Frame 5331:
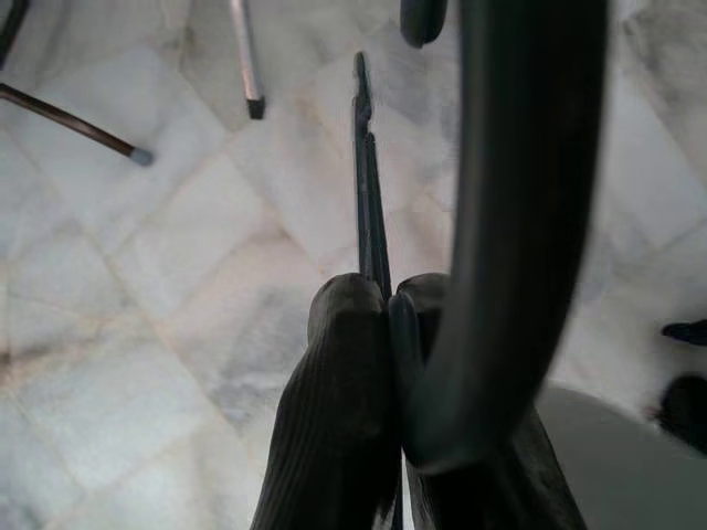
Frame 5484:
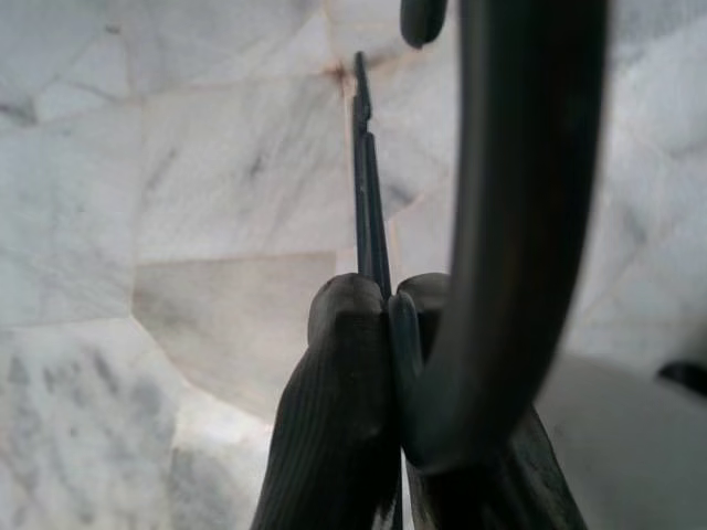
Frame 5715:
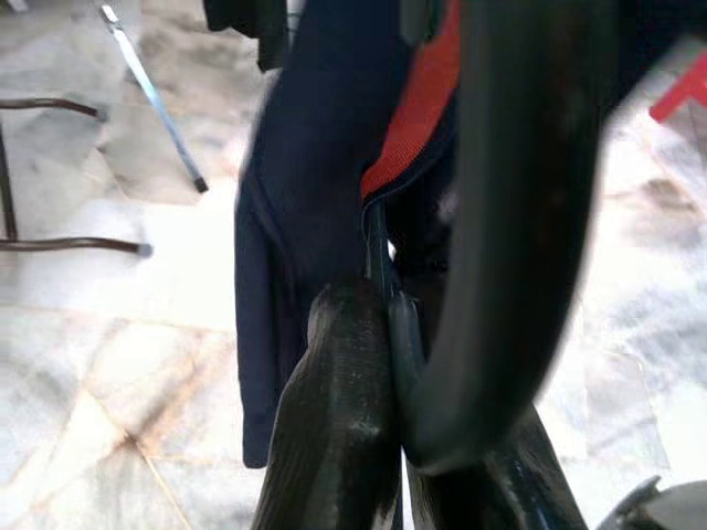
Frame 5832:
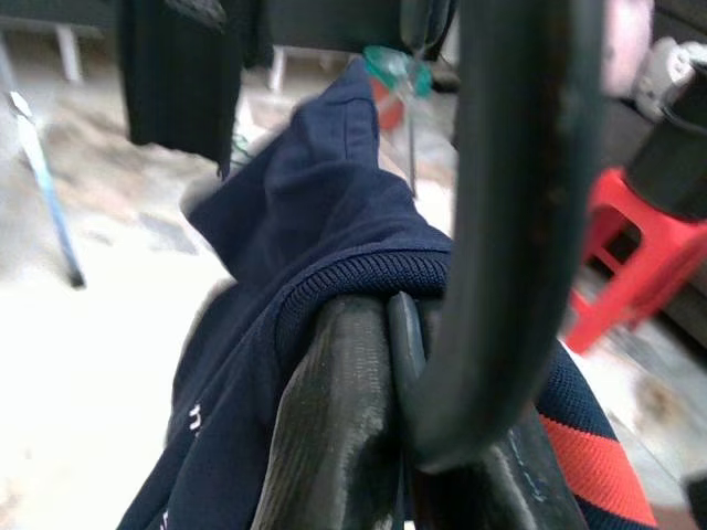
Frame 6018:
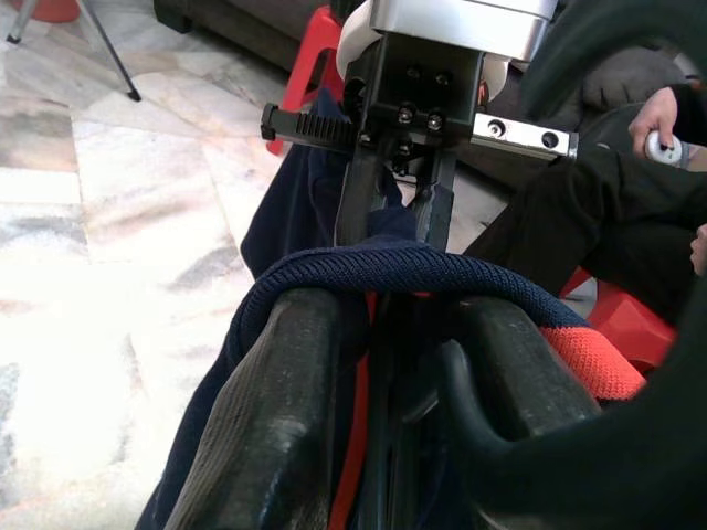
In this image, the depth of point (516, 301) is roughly 7.8 cm.
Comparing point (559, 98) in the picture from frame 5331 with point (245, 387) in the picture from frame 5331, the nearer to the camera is point (559, 98) in the picture from frame 5331.
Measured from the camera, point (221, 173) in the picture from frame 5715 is 100.0 cm away.
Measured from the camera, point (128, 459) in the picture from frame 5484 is 66.0 cm away.
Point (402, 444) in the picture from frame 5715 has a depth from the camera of 6.6 cm.
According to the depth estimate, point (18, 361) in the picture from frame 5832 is 78.5 cm from the camera.
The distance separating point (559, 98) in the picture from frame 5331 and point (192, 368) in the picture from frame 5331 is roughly 66.4 cm.
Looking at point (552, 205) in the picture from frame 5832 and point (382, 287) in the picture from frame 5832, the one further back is point (382, 287) in the picture from frame 5832.
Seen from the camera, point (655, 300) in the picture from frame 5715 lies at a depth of 90.9 cm.
